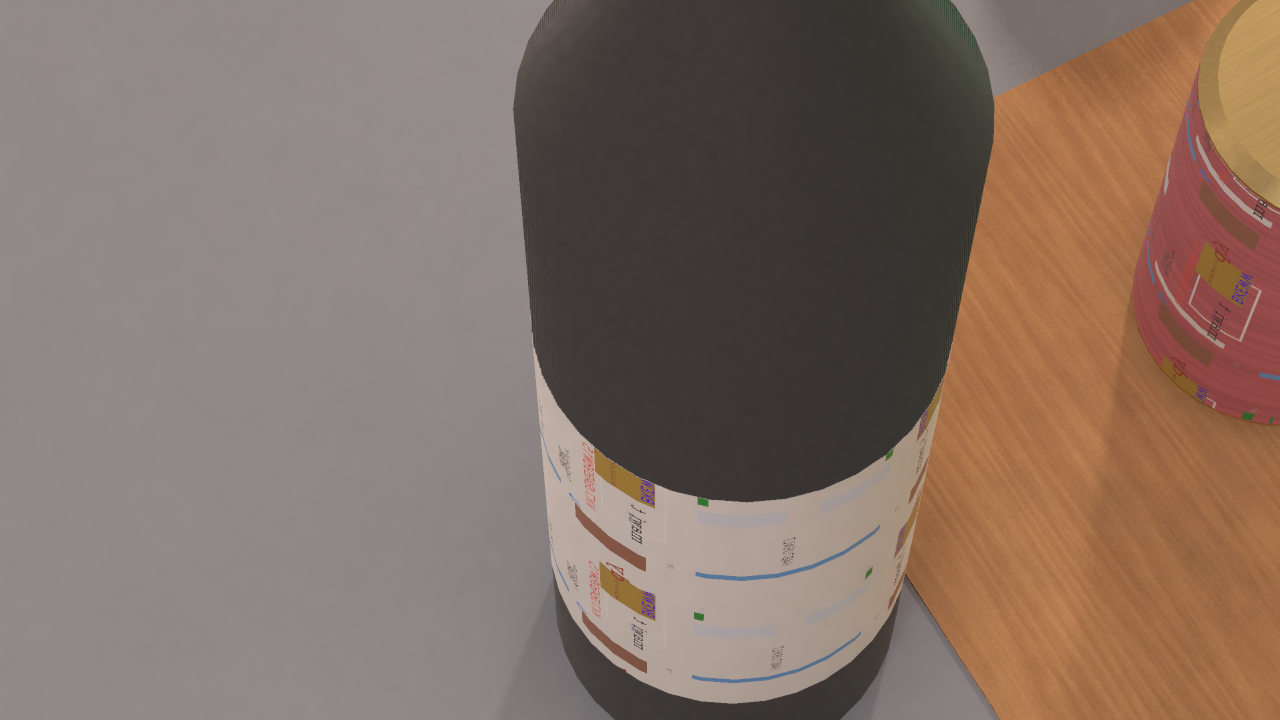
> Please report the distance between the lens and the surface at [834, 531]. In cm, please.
approx. 57 cm
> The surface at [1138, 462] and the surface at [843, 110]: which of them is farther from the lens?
the surface at [1138, 462]
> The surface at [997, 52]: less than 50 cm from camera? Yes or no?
no
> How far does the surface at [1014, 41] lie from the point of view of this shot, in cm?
approx. 79 cm
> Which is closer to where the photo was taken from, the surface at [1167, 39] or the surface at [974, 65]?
the surface at [974, 65]
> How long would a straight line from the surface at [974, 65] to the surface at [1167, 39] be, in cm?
approx. 31 cm
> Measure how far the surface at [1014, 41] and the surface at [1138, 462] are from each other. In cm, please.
approx. 14 cm
